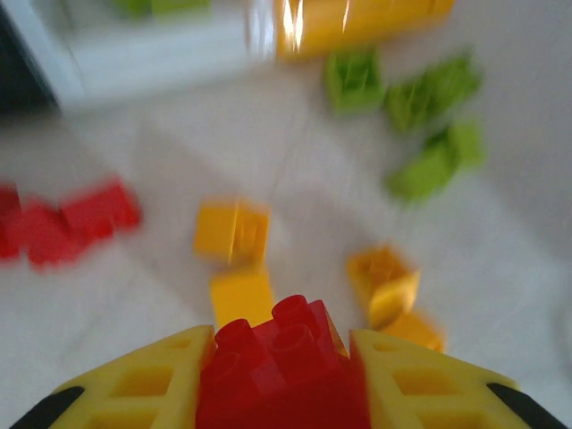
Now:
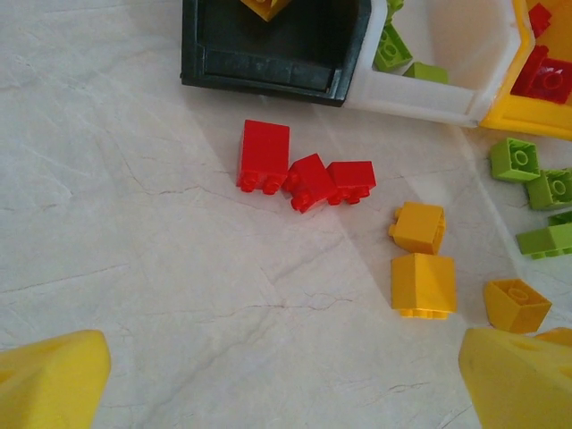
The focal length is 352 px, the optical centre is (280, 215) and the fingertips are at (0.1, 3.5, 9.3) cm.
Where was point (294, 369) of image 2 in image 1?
out of view
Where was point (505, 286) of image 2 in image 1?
[366, 263]
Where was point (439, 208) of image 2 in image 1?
[231, 208]
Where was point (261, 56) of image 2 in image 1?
out of view
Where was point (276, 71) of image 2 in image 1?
out of view
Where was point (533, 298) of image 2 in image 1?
[395, 270]
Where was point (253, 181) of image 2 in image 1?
out of view
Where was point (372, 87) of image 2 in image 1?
[79, 72]
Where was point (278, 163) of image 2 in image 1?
out of view
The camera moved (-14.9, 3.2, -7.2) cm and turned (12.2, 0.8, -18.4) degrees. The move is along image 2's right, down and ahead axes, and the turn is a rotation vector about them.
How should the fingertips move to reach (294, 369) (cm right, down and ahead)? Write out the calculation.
In image 1: out of view, so can't triangulate
Depth ~ 23.3 cm
Right of the camera = (x - centre x) * depth / focal length = (294 - 280) * 23.3 / 352 = 0.9 cm
Down from the camera = (y - centre y) * depth / focal length = (369 - 215) * 23.3 / 352 = 10.2 cm
Offset = (right, down, depth) - fingertips = (0.9, 10.2, 23.3) - (0.1, 3.5, 9.3) = (0.8, 6.7, 14.0) cm
If I closed now, would that point be between the fingertips? no
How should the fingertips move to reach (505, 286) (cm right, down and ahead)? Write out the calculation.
In image 1: (366, 263)
Lens distortion: small
With the camera's turn undone = (366, 263) rotated by (-12.2, -0.8, 18.4) degrees = (333, 367)
Disparity in x = 333 - 505 = -172 px
Pixels from centre = 333 - 280 = 53 px
Depth = (focal length * move right - pixels from centre * move ahead) / disparity = (352 * (-14.9) - 53 * (-7.2)) / (-172) = (-5244.8 - (-381.6)) / (-172) = -4863.2 / (-172) = 28.3 cm
Right of the camera ~ 18.3 cm
Down from the camera ~ 5.8 cm
Offset = (right, down, depth) - fingertips = (18.3, 5.8, 28.3) - (0.1, 3.5, 9.3) = (18.2, 2.3, 19.0) cm
If I closed now, would that point be between the fingertips? no
